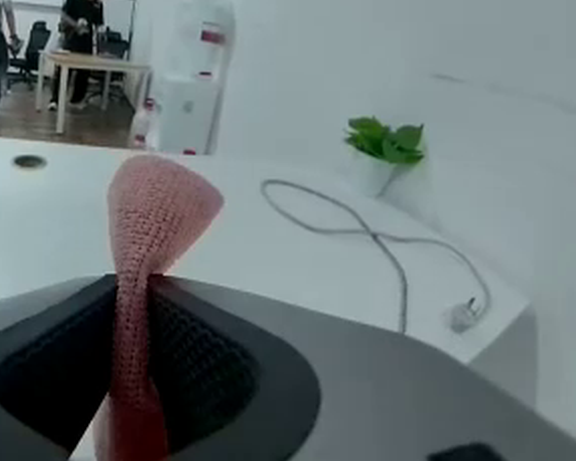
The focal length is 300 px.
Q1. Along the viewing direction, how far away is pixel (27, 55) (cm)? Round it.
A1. 284 cm

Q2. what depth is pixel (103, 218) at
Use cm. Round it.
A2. 38 cm

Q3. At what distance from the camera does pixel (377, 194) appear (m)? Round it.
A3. 0.82 m

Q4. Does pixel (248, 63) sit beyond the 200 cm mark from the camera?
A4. No

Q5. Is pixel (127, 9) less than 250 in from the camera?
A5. Yes

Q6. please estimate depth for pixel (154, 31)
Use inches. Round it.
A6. 101 in

